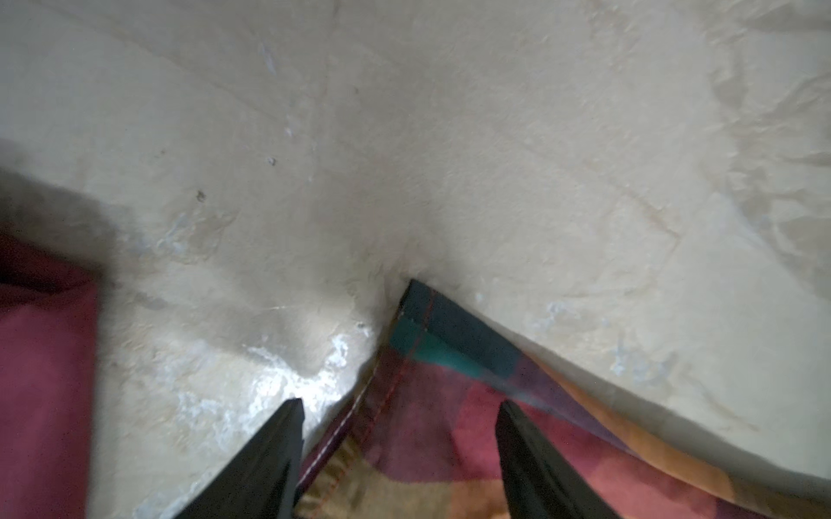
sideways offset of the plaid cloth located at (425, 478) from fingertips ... Right by 0.01 metres.
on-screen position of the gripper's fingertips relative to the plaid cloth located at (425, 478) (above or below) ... Above.
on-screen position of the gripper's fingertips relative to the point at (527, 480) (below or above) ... Above.
